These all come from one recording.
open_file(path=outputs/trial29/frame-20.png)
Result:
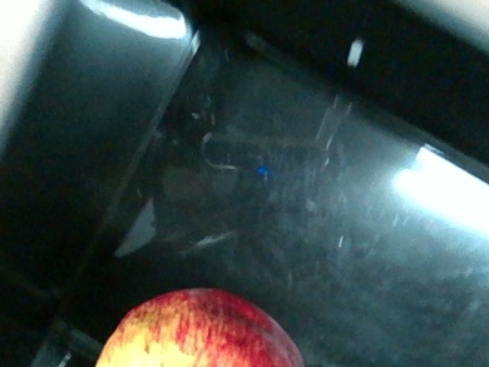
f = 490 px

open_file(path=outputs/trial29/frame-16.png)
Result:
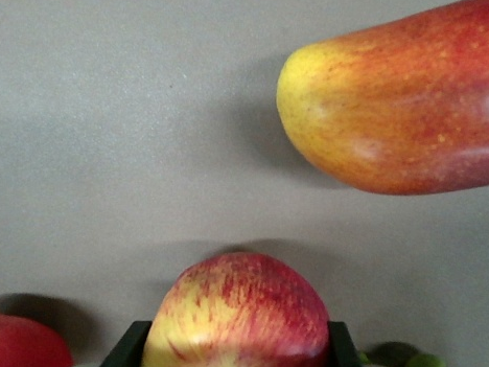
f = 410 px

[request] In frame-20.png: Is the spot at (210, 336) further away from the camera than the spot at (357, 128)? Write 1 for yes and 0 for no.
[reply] 0
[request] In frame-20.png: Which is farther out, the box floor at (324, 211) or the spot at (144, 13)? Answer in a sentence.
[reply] When the box floor at (324, 211) and the spot at (144, 13) are compared by camera distance, the farther is the box floor at (324, 211).
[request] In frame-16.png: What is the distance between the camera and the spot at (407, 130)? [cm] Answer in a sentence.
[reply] The camera sees the spot at (407, 130) at a depth of 12.4 cm.
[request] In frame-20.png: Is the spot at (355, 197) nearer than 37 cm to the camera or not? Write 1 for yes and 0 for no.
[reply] 1
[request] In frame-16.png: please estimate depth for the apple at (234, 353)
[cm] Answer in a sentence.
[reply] The apple at (234, 353) has a depth from the camera of 12.2 cm.
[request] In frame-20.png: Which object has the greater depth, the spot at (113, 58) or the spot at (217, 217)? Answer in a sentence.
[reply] Of the spot at (113, 58) and the spot at (217, 217), the camera is farther from the spot at (217, 217).
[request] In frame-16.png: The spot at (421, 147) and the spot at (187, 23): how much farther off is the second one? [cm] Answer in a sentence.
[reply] The spot at (187, 23) is farther from the camera than the spot at (421, 147) by 4.9 cm.
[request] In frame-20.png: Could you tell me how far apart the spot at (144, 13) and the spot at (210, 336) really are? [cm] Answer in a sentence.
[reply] From the spot at (144, 13) to the spot at (210, 336) it is 10.4 cm.
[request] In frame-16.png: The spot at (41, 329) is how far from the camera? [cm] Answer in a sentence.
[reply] Measured from the camera, the spot at (41, 329) is 17.5 cm away.
